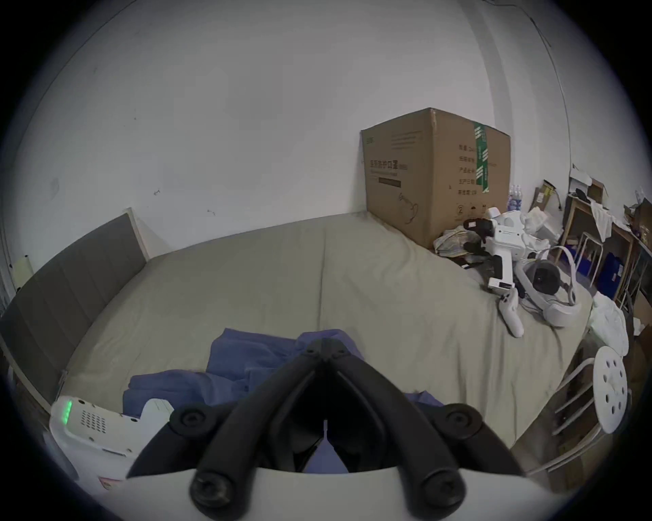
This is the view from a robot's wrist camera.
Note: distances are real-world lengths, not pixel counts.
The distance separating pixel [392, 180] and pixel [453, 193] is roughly 300 millimetres.
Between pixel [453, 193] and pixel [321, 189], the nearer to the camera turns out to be pixel [453, 193].
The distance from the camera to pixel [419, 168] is 575 millimetres.
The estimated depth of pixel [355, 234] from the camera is 805 millimetres.
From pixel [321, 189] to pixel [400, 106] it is 743 millimetres.
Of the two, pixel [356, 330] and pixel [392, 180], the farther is pixel [392, 180].
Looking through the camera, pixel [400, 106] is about 875 millimetres away.
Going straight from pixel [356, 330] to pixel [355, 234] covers 509 millimetres.
